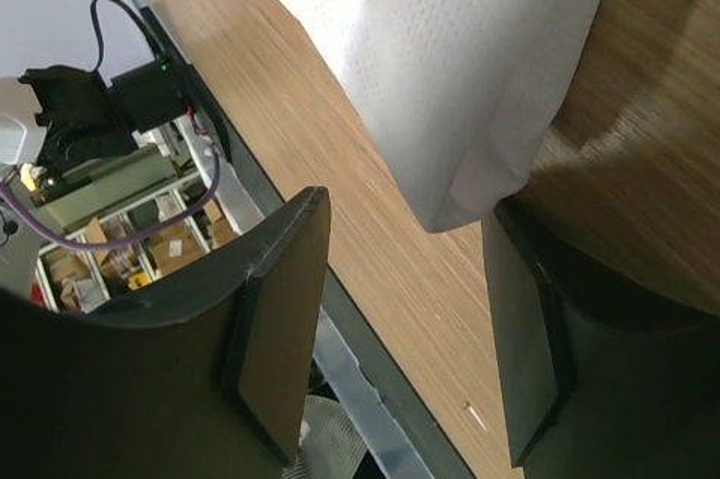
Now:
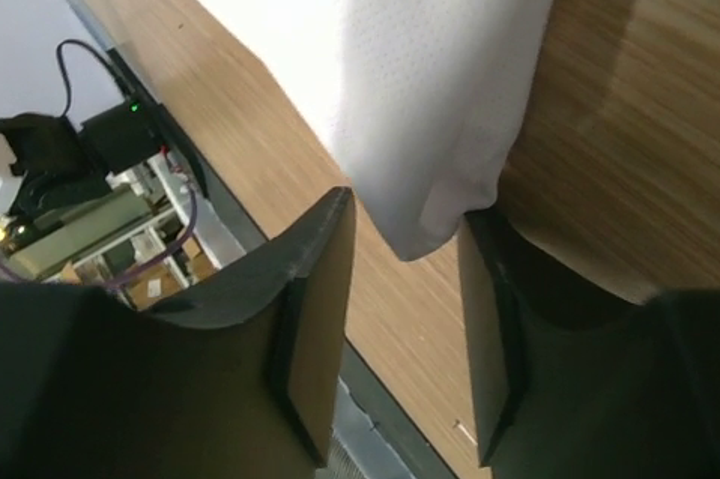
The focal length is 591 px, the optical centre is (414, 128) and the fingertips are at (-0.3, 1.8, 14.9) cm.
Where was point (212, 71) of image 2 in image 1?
[243, 31]
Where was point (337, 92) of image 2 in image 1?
[365, 34]
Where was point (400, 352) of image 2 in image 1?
[414, 328]
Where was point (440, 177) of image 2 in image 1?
[474, 145]
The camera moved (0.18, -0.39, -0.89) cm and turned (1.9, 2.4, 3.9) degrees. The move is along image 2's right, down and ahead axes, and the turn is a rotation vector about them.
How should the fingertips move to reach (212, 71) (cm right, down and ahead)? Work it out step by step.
In image 1: (243, 31)
Lens distortion: small
With the camera's turn undone = (243, 31) rotated by (-1.9, -2.4, -3.9) degrees = (211, 63)
Shift in y = 63 - 71 = -8 px, too small to triangulate
Depth by eye: about 31.6 cm
Right of the camera = (x - centre x) * depth / focal length = (212 - 414) * 31.6 / 591 = -10.8 cm
Down from the camera = (y - centre y) * depth / focal length = (71 - 128) * 31.6 / 591 = -3.0 cm
From the fingertips = (right, down, depth) - fingertips = (-10.8, -3.0, 31.6) - (-0.3, 1.8, 14.9) = (-10.5, -4.8, 16.7) cm
Between the fingers? no
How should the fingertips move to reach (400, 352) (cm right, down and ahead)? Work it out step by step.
In image 1: (414, 328)
Lens distortion: small
With the camera's turn undone = (414, 328) rotated by (-1.9, -2.4, -3.9) degrees = (404, 351)
Shift in x = 404 - 400 = 4 px, too small to triangulate
Depth by eye: about 30.0 cm
Right of the camera = (x - centre x) * depth / focal length = (400 - 414) * 30.0 / 591 = -0.7 cm
Down from the camera = (y - centre y) * depth / focal length = (352 - 128) * 30.0 / 591 = 11.4 cm
From the fingertips = (right, down, depth) - fingertips = (-0.7, 11.4, 30.0) - (-0.3, 1.8, 14.9) = (-0.4, 9.6, 15.1) cm
Between the fingers? no
